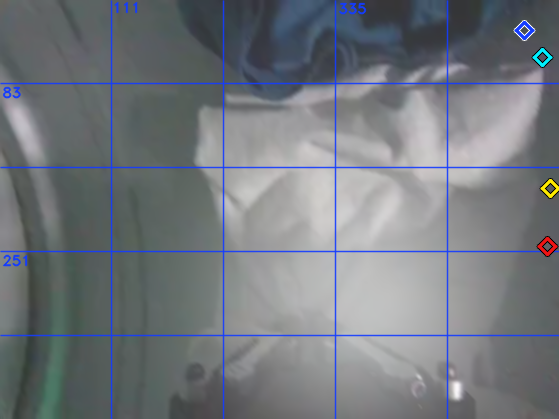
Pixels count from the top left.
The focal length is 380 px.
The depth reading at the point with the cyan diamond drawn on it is 15.9 cm.
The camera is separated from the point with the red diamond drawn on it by 15.9 cm.
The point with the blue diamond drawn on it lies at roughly 16.0 cm from the camera.
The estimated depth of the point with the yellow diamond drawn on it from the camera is 15.8 cm.
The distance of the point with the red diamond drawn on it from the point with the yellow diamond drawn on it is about 2.5 cm.
